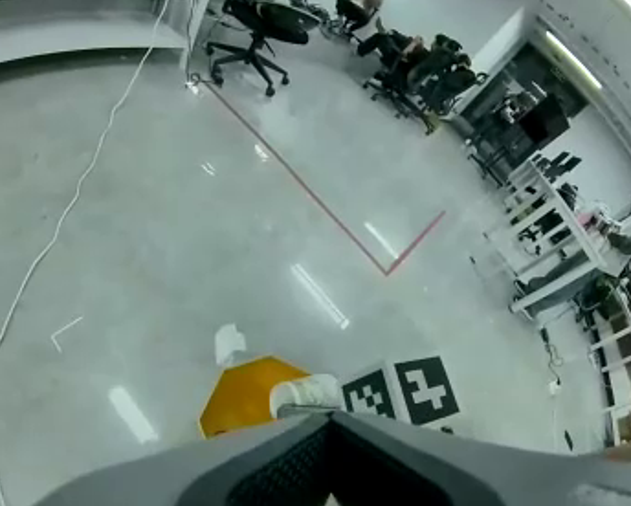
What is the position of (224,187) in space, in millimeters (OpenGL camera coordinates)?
(-362, 265, -1083)

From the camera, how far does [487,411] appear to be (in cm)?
107.6

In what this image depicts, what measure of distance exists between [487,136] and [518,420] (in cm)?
551.0

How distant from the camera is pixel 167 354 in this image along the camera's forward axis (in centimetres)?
63.1

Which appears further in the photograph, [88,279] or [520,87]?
[520,87]

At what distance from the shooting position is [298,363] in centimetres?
79.4

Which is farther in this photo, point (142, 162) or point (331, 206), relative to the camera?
point (331, 206)

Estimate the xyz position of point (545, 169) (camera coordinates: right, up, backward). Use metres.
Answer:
(3.444, 1.348, -3.412)

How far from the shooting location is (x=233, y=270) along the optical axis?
88.2 centimetres

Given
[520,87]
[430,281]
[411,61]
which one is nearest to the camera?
[430,281]

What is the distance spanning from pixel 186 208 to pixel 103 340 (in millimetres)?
522

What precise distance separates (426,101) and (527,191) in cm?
223.7

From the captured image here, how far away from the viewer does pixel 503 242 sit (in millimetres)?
2741

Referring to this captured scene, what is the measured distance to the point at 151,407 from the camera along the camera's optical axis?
53.7 centimetres

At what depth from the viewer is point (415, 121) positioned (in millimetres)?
3831

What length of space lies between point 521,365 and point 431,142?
10.207 ft

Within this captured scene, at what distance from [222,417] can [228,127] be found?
1.36 metres

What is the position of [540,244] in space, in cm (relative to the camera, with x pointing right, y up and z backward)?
(319.8, 18.7, -331.2)

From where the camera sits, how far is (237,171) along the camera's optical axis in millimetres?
1178

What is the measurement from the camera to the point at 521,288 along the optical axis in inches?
84.65

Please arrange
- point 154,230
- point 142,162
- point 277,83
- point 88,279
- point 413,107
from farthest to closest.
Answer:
1. point 413,107
2. point 277,83
3. point 142,162
4. point 154,230
5. point 88,279

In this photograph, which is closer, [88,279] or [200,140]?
[88,279]

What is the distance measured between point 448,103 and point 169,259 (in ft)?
13.55
